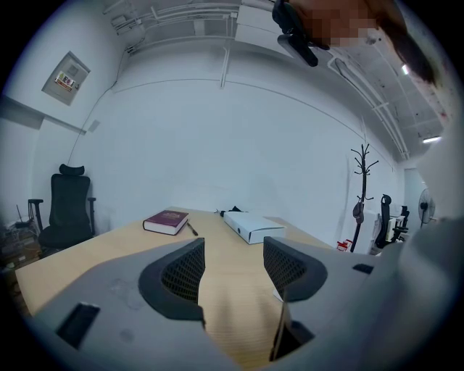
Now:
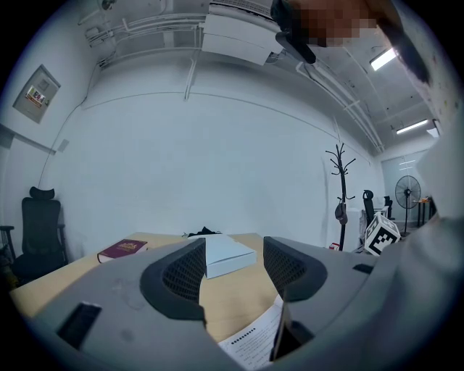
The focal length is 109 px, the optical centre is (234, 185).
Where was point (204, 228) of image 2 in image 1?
[235, 207]
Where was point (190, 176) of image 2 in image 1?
[226, 159]
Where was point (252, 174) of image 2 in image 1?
[282, 163]
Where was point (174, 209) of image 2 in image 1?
[209, 187]
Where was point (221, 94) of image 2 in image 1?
[255, 84]
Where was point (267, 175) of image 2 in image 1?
[294, 166]
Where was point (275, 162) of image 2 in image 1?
[303, 154]
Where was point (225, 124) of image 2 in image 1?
[259, 114]
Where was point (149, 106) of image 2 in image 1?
[186, 91]
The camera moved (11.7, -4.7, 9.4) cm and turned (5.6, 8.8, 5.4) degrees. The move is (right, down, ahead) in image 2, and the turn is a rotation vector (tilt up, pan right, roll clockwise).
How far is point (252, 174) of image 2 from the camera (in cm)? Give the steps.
Match in image 1: (282, 163)
Lens distortion: small
With the camera's turn undone = (282, 163) rotated by (-5.6, -8.8, -5.4) degrees = (261, 171)
Disparity in x = 261 - 252 = 9 px, too small to triangulate
Estimated depth ≈ 94.8 cm
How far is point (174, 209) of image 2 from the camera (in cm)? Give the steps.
Match in image 1: (209, 187)
Lens distortion: too large to triangulate
Estimated depth ≈ 75.9 cm
